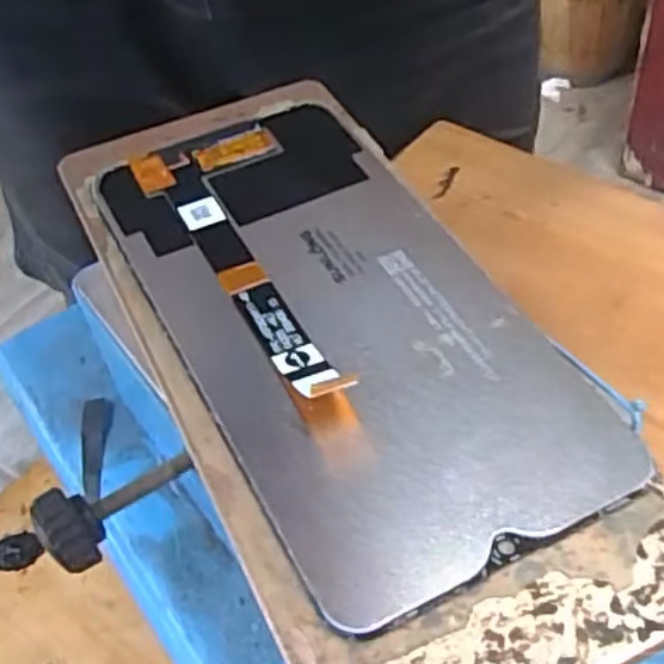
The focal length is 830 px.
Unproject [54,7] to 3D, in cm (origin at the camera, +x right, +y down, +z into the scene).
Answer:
(-15.1, -17.4, 49.1)

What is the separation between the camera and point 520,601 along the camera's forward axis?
0.140 m

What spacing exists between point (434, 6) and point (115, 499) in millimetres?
424

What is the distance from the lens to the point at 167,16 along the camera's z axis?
0.494 metres

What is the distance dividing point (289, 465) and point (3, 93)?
0.445m

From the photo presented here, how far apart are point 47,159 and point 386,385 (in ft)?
1.472

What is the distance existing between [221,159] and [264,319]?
0.203ft

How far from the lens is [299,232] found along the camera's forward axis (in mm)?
208

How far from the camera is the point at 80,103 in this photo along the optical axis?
529 mm

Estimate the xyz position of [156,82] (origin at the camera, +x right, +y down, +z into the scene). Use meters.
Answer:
(-0.102, -0.144, 0.520)

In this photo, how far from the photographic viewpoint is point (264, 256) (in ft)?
0.665

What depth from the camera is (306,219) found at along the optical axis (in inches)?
8.28

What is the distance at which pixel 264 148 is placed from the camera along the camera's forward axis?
23.3 cm

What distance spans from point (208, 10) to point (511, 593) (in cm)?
41.2

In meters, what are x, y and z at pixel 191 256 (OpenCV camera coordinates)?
(-0.033, -0.017, 0.205)

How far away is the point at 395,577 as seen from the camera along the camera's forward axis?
142 millimetres

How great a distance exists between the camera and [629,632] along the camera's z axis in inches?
5.27
